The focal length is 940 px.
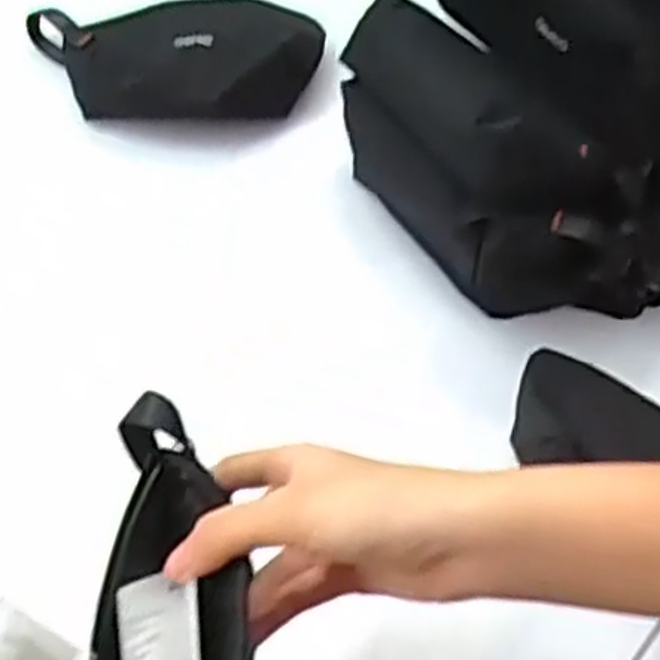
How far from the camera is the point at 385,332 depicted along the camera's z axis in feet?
2.085

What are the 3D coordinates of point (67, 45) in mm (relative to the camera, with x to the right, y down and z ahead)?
(-192, -209, 683)

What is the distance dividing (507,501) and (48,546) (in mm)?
309

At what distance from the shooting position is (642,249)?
56.7cm

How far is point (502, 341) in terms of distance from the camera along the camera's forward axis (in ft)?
1.987

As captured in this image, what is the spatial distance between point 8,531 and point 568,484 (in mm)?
342

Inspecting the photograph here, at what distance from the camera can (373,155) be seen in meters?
0.600

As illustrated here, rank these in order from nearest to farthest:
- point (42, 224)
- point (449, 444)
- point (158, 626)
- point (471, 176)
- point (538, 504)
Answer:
point (538, 504), point (158, 626), point (471, 176), point (449, 444), point (42, 224)

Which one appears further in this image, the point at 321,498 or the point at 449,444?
the point at 449,444

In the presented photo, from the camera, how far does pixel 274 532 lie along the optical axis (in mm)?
342

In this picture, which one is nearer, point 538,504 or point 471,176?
point 538,504

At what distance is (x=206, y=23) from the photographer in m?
0.649

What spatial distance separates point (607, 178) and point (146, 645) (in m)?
0.356

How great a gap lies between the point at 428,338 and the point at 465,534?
30.2cm

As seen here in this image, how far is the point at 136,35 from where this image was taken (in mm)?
635

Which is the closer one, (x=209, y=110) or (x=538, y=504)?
(x=538, y=504)

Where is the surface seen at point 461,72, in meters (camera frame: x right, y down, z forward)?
(0.076, -0.150, 0.552)

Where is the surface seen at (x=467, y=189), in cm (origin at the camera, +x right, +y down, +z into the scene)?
(7.6, -7.8, 52.5)

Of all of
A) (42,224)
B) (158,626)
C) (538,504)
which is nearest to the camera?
(538,504)

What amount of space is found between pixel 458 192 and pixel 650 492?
0.241 meters

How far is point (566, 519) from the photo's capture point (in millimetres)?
332

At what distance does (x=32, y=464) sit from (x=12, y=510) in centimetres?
3.0

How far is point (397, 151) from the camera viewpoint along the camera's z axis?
57.3 cm
